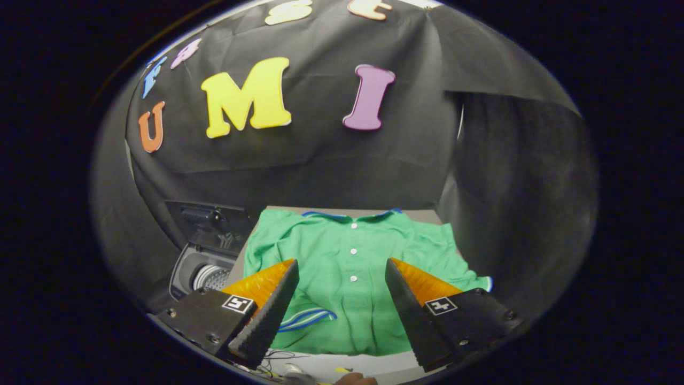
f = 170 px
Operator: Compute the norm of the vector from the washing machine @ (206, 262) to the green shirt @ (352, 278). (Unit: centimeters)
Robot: About 61.6 centimeters.
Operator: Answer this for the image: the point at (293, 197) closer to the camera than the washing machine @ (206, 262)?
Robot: Nope.
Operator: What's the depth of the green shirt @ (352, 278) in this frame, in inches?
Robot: About 7.8 inches.
